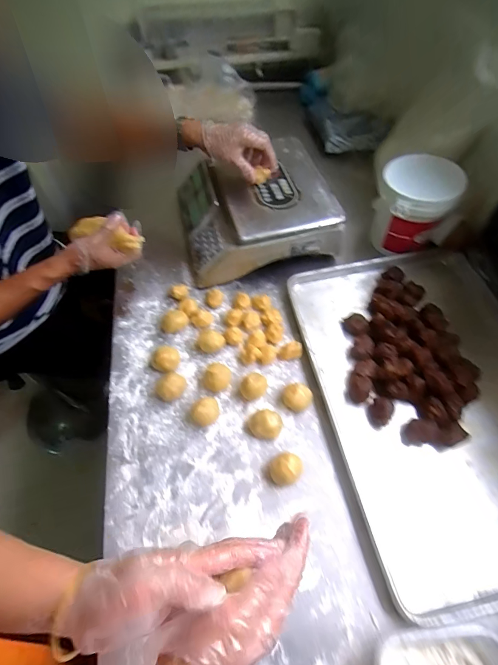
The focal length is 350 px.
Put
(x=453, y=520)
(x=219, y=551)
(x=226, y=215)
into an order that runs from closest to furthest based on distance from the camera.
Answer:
(x=219, y=551) → (x=453, y=520) → (x=226, y=215)

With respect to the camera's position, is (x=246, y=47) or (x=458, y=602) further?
(x=246, y=47)

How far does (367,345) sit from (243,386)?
248mm

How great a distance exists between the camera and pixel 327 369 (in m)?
0.67

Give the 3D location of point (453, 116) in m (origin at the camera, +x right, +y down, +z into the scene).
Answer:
(0.436, -0.460, 0.747)

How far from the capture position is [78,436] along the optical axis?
138.7 centimetres

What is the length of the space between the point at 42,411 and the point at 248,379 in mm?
1230

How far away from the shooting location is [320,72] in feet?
3.60

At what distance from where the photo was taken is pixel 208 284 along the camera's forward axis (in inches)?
30.08

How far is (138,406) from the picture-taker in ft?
2.07

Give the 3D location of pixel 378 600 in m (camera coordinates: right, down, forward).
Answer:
(0.177, 0.366, 0.478)

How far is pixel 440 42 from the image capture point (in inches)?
27.82

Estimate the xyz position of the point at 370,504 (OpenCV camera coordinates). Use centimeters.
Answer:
(19.6, 27.8, 56.7)

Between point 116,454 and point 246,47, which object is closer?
point 116,454

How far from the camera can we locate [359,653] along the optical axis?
0.45 metres

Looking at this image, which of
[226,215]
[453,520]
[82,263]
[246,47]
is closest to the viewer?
[453,520]

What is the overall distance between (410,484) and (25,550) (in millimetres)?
538

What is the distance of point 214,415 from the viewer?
1.936 ft

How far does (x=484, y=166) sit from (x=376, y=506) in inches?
28.75

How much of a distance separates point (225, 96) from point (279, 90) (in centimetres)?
33.7

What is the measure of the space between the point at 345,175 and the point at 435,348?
2.037ft

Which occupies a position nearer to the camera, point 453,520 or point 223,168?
point 453,520

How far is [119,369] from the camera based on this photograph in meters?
0.67
